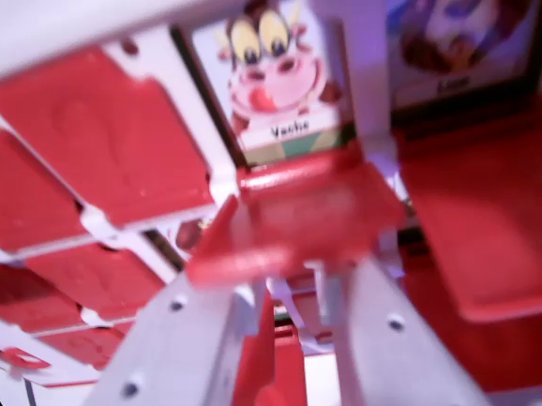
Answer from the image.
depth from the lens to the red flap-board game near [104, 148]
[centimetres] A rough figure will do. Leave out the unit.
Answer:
6
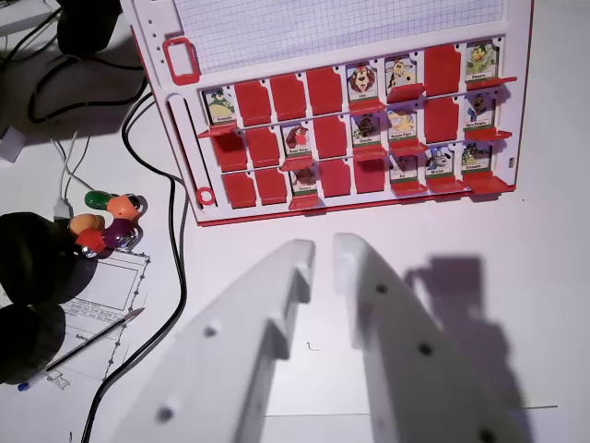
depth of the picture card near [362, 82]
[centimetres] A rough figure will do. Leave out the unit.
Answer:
27
